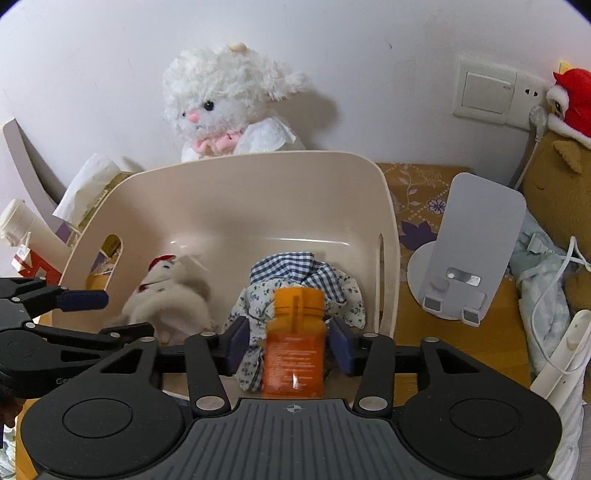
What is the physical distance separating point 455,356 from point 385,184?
0.14m

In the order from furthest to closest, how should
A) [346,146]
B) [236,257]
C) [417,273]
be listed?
[346,146] > [236,257] > [417,273]

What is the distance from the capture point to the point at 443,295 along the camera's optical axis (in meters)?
0.20

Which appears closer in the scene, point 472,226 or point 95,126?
point 472,226

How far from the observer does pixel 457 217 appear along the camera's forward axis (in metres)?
0.18

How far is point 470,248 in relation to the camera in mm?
181

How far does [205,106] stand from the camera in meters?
0.22

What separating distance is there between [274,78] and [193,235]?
213 mm

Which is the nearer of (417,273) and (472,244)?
(472,244)

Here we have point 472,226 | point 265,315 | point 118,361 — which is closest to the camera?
point 118,361

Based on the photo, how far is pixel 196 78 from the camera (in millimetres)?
202

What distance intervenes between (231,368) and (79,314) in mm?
230

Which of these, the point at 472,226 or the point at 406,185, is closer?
the point at 472,226

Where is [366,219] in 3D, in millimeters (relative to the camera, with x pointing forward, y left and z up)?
(245, -68, 36)

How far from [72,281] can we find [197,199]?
16.6cm

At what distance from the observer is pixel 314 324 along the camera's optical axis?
0.535 feet

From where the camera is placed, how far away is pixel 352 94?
291mm

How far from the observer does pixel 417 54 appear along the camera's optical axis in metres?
0.23

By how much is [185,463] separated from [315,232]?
272 mm

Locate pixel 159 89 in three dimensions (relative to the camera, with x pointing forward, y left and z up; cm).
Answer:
(29.8, 18.5, 23.5)

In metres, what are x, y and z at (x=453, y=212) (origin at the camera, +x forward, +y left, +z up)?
(0.180, -0.121, 0.035)

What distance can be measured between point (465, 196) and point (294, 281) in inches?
6.39

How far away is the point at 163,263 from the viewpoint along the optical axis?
275 mm
